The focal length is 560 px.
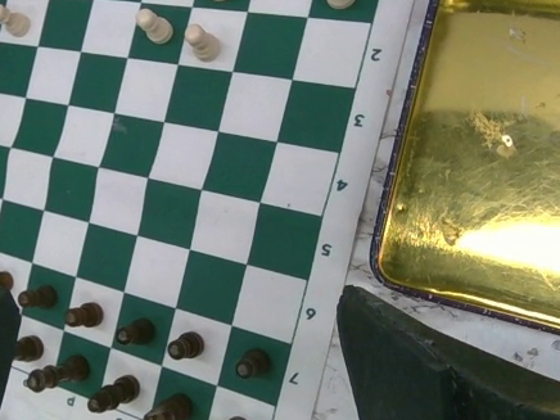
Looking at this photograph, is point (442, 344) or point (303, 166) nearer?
point (442, 344)

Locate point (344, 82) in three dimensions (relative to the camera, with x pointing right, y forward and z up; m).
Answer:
(0.035, 0.324, 0.071)

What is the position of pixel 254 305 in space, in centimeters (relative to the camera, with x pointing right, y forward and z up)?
(-1.5, 32.5, -5.5)

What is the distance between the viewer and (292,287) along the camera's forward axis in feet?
1.052

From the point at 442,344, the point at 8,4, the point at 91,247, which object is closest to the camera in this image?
the point at 442,344

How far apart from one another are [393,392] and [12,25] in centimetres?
37.1

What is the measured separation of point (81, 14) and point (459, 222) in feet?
0.897

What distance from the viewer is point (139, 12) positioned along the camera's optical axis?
0.327 metres

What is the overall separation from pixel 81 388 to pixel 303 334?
0.152 metres

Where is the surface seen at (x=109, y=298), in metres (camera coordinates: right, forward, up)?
(-0.110, 0.346, -0.057)

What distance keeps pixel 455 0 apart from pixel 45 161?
267mm

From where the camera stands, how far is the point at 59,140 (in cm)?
36.3

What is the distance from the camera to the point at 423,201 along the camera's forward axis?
0.306 meters

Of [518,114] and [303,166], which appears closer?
[518,114]

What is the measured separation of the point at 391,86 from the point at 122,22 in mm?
177

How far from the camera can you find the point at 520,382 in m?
0.088

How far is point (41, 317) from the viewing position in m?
0.357

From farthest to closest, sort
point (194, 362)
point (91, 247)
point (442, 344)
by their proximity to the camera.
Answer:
point (91, 247) > point (194, 362) > point (442, 344)

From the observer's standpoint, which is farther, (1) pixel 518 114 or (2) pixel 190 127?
(2) pixel 190 127

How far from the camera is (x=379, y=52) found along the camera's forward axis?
321mm

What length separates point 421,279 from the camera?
303mm

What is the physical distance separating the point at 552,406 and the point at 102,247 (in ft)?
1.028

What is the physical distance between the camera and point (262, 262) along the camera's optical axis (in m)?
0.326
